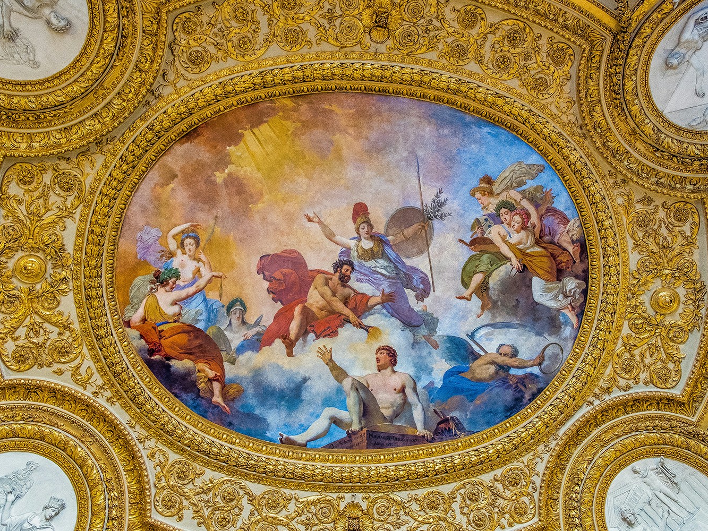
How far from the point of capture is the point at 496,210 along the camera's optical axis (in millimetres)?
12086

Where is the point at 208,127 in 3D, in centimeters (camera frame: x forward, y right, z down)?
(1125, -249, -236)

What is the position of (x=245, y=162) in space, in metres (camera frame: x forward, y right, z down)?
(11.78, -1.94, -1.85)

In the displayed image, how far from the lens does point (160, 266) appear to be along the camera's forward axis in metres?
11.8

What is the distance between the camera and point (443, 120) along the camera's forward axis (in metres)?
11.5

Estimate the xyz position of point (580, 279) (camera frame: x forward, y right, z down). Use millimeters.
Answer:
(11848, 4083, 244)

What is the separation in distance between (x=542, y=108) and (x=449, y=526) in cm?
732

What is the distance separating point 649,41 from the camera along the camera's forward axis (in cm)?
1018

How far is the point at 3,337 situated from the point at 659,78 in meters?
11.4

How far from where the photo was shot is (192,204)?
38.8 ft

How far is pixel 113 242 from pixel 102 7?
3815 mm

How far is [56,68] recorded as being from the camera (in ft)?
33.0

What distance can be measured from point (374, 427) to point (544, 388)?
3160mm

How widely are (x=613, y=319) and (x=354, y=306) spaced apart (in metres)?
4.69

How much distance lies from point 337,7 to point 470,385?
702cm

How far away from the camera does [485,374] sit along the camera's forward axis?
12.2 meters

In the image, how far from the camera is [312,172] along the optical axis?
12.1 metres

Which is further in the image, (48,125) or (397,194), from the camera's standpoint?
(397,194)

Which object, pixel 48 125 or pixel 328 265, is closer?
pixel 48 125

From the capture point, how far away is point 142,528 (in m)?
10.9
